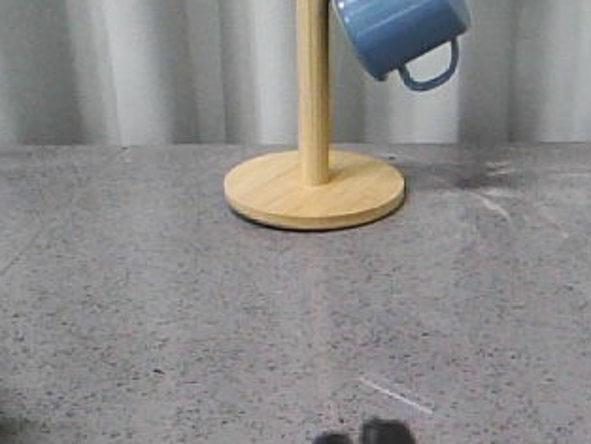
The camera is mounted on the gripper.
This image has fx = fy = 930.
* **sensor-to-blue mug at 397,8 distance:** 55.2cm
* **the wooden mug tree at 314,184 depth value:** 63.8cm
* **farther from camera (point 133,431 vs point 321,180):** Point 321,180
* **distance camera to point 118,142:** 80.6cm
